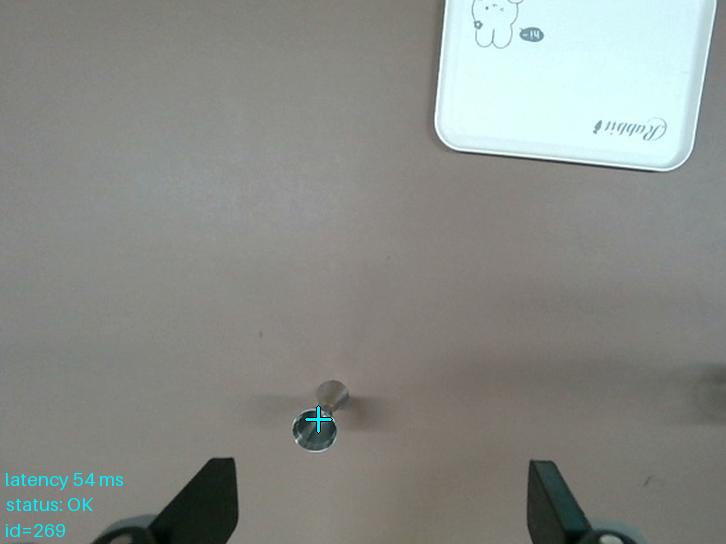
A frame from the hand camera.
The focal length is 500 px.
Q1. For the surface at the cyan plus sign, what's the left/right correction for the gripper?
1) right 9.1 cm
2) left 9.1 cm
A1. 2

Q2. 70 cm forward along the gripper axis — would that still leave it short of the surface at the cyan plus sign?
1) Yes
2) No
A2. 2

